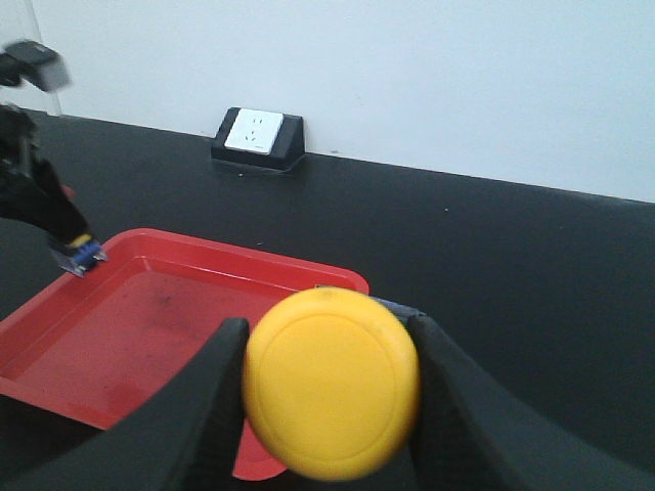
Determine whether the spot at pixel (260,399) or the spot at pixel (101,41) is closer to the camera. Answer in a sentence.

The spot at pixel (260,399) is nearer the lens.

In terms of distance to the camera, which is greater: the spot at pixel (501,267) or the spot at pixel (592,217)? Tell me briefly.

Farther: the spot at pixel (592,217)

How far from the spot at pixel (96,326) is the spot at pixel (101,41)? Round it. Tell me briefly.

About 66 cm apart.

Figure out whether the spot at pixel (96,326) or the spot at pixel (132,185) is nearer the camera. Tell me briefly.

The spot at pixel (96,326), by the look of it.

